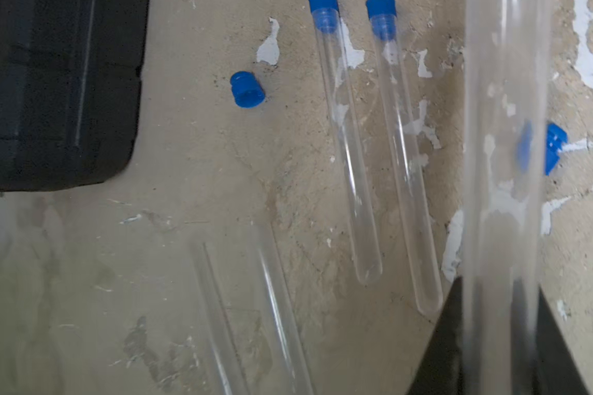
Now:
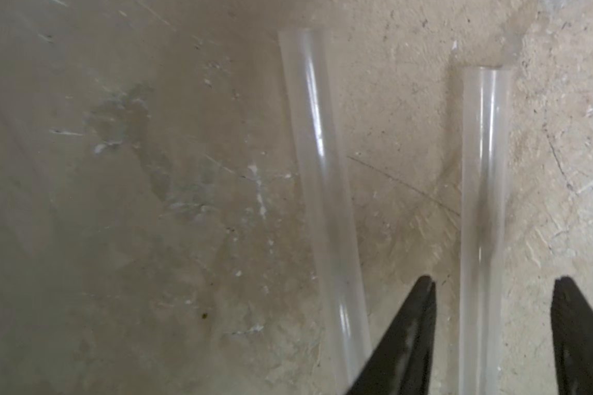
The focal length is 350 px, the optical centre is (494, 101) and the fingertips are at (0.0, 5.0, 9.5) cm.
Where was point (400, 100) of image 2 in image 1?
[238, 263]
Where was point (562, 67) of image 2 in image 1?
[294, 208]
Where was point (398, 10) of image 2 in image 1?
[227, 219]
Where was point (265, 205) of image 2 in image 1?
[198, 359]
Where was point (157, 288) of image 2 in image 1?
out of view
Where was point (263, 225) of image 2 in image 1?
[199, 372]
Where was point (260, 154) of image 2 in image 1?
[191, 328]
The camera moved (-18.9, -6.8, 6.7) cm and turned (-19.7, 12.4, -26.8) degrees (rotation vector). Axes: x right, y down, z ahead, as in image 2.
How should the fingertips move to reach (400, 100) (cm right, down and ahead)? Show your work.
Same point in image 1: (238, 263)
Lens distortion: small
With the camera's turn undone = (238, 263) rotated by (19.7, -12.4, 26.8) degrees = (85, -15)
Parallax in x = 85 − 400 = -315 px
Pixels from centre = 85 − 494 = -409 px
Depth = (focal length × move right − pixels from centre × move ahead) / parallax = (350 × (-18.9) − (-409) × 6.7) / (-315) = (-6615 − (-2740.3)) / (-315) = -3874.7 / (-315) = 12.3 cm
Right of the camera = (x − centre x) × depth / focal length = (400 − 494) × 12.3 / 350 = -3.3 cm
Down from the camera = (y − centre y) × depth / focal length = (100 − 101) × 12.3 / 350 = 0.0 cm
Offset = (right, down, depth) − fingertips = (-3.3, 0.0, 12.3) − (0.0, 5.0, 9.5) = (-3.3, -5.0, 2.8) cm
Between the fingers? no
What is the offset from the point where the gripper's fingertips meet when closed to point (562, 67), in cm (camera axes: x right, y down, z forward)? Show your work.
Same point in image 1: (294, 208)
Lens distortion: small
With the camera's turn undone = (294, 208) rotated by (19.7, -12.4, 26.8) degrees = (175, -42)
Parallax in x = 175 − 562 = -387 px
Pixels from centre = 175 − 494 = -319 px
Depth = (focal length × move right − pixels from centre × move ahead) / parallax = (350 × (-18.9) − (-319) × 6.7) / (-387) = (-6615 − (-2137.3)) / (-387) = -4477.7 / (-387) = 11.6 cm
Right of the camera = (x − centre x) × depth / focal length = (562 − 494) × 11.6 / 350 = 2.3 cm
Down from the camera = (y − centre y) × depth / focal length = (67 − 101) × 11.6 / 350 = -1.1 cm
Offset = (right, down, depth) − fingertips = (2.3, -1.1, 11.6) − (0.0, 5.0, 9.5) = (2.3, -6.1, 2.1) cm
Between the fingers? no
